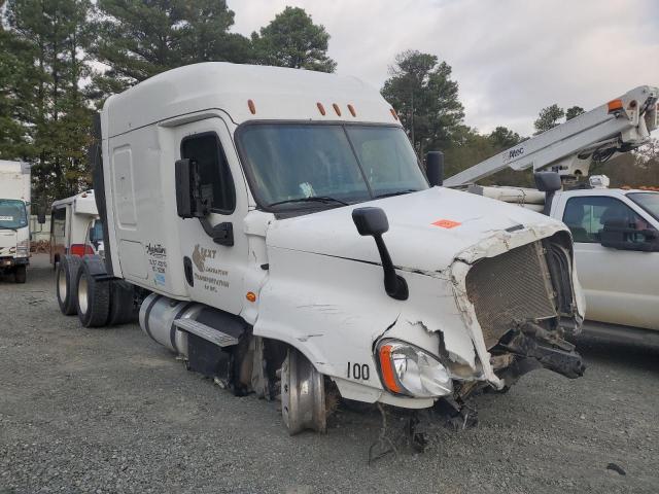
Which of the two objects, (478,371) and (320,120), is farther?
(320,120)

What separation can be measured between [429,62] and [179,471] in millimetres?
40026

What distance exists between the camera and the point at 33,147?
25062 millimetres

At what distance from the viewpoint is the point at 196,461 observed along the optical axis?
3965 mm

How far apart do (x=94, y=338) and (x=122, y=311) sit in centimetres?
58

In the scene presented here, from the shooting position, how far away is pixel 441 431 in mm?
4273

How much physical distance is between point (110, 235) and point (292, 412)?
396cm

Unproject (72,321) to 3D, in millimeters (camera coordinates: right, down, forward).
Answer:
(-4125, 1199, 9102)

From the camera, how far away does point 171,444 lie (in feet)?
14.0

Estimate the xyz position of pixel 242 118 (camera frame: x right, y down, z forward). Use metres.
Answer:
(-0.70, -1.03, 4.57)

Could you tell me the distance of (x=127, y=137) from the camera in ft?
20.2

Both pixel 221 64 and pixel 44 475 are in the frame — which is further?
pixel 221 64

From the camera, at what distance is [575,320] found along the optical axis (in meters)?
4.26

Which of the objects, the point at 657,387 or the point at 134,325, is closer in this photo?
the point at 657,387

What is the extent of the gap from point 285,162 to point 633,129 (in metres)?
5.50

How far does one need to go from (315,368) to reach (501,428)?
5.67 ft

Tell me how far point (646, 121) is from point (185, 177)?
6460 mm

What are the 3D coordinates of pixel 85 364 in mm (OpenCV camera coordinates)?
(-2799, 1355, 6516)

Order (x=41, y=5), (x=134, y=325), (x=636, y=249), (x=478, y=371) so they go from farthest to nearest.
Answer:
(x=41, y=5)
(x=134, y=325)
(x=636, y=249)
(x=478, y=371)

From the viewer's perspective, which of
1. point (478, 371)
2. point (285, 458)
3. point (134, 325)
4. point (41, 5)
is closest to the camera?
point (478, 371)

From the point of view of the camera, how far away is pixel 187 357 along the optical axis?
5480mm

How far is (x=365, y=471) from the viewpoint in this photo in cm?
375

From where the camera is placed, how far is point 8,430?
177 inches
